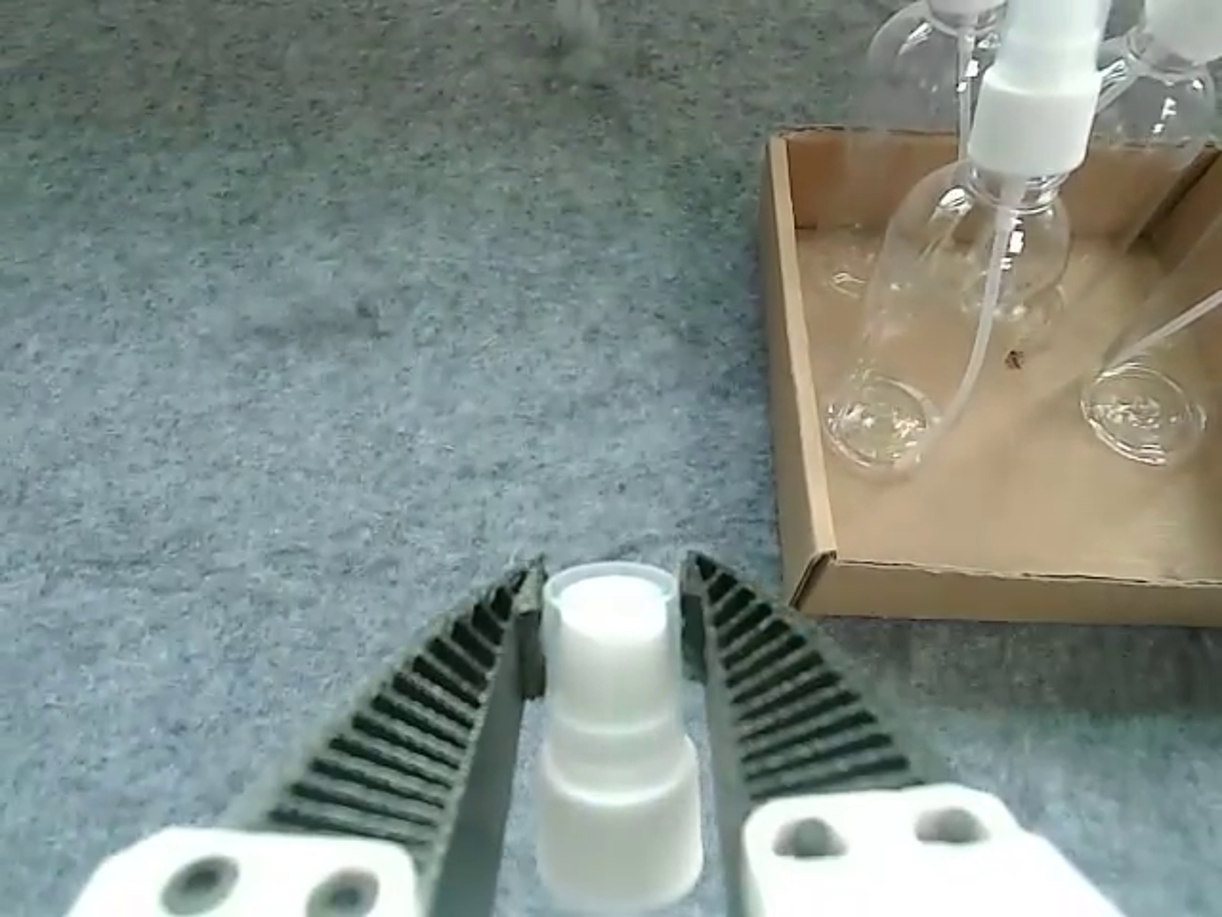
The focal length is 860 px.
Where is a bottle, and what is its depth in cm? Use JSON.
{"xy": [974, 253], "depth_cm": 19.7}
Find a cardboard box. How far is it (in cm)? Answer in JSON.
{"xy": [1024, 524], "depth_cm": 25.5}
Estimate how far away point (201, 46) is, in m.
0.362
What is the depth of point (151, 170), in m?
0.326
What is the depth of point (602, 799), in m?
0.130
